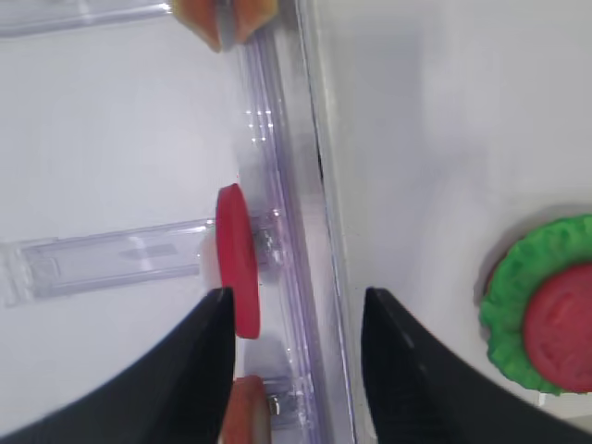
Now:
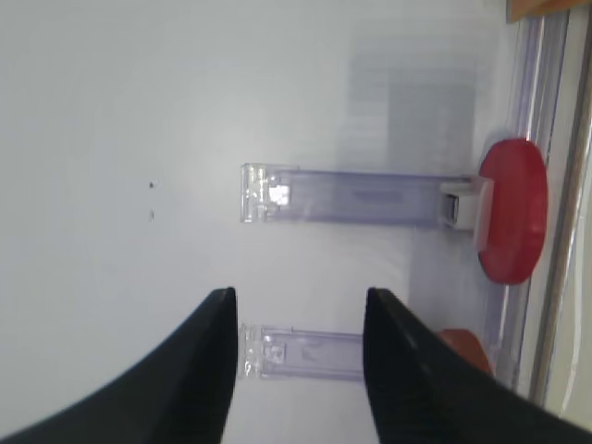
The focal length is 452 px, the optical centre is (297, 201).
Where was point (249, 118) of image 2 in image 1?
out of view
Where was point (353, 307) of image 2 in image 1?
hidden
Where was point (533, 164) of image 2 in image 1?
[221, 223]
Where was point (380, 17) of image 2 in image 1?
[95, 72]
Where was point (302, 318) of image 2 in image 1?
hidden
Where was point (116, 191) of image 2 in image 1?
out of view
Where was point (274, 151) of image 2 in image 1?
[24, 227]
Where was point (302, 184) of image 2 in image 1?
[63, 255]
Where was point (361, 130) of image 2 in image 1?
[109, 190]
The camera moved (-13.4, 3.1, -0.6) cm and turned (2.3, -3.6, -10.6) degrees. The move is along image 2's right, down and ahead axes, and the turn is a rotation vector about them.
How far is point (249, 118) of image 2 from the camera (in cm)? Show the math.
In image 1: out of view, so can't triangulate
Depth ≈ 29.1 cm
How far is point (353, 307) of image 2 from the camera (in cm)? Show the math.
In image 1: hidden, so can't triangulate
Depth ≈ 30.9 cm
